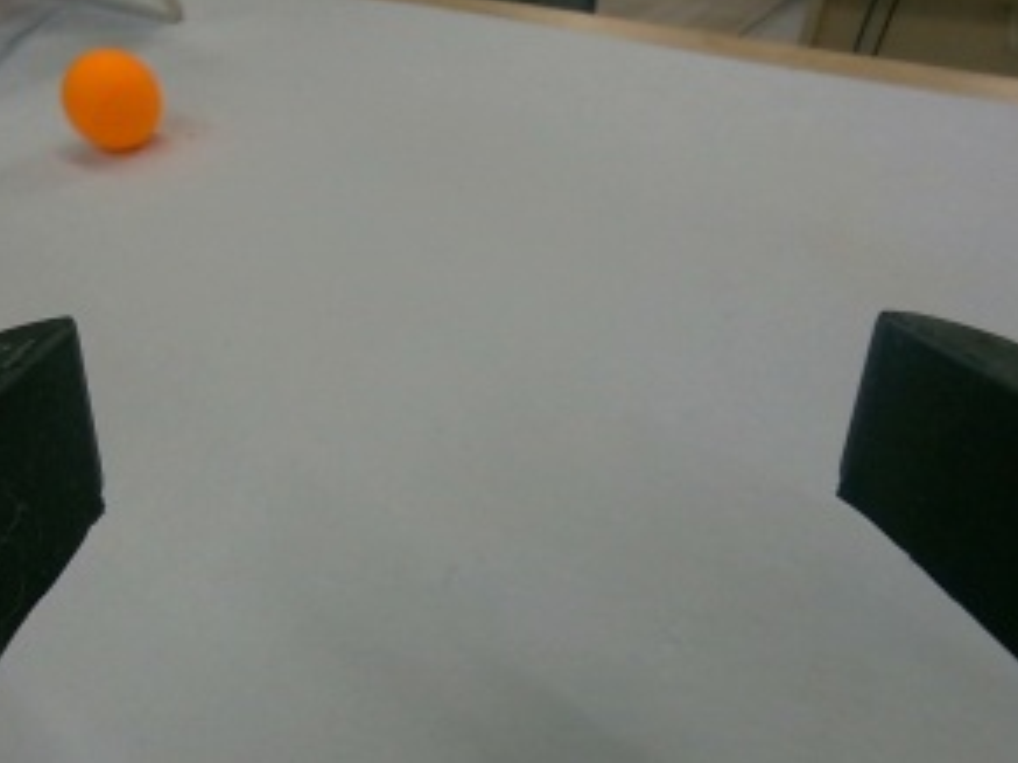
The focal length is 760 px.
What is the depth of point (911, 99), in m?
0.330
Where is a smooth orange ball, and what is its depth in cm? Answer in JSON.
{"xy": [110, 85], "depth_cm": 30.7}
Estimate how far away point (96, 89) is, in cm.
30.6
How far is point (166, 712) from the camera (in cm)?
13.8
